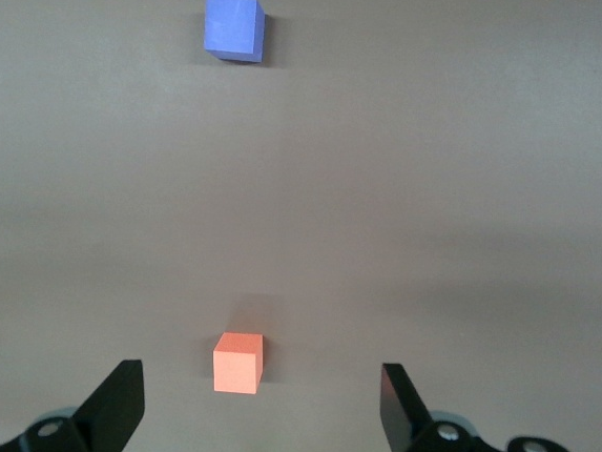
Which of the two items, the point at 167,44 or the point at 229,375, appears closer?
the point at 167,44

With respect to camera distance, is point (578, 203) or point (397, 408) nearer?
point (397, 408)

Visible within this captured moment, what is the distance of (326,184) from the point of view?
56.3 cm

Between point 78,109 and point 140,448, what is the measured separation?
21.83 inches

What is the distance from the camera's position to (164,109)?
1.816ft

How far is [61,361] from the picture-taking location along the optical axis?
2.140 ft

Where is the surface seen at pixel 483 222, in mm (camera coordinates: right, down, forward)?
(250, -5, 560)

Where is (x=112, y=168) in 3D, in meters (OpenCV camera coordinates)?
(-0.271, -0.082, 0.576)

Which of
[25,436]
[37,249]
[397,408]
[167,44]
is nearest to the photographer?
[25,436]

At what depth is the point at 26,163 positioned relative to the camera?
0.582 m

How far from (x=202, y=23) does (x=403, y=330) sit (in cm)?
51.1

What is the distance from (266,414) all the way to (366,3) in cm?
61.5

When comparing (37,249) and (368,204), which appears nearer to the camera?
(368,204)

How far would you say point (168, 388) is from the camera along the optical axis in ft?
2.135

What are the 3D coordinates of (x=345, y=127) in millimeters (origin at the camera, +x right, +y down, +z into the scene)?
(59, -132, 544)

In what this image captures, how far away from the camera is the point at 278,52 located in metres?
0.528

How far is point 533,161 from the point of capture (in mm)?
539

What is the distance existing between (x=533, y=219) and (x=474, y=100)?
0.181m

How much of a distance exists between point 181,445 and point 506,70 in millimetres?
745

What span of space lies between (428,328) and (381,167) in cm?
24.6

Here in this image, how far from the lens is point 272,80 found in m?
0.537

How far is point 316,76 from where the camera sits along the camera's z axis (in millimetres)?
532

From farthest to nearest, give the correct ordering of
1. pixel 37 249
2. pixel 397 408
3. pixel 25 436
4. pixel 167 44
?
pixel 37 249 → pixel 167 44 → pixel 397 408 → pixel 25 436
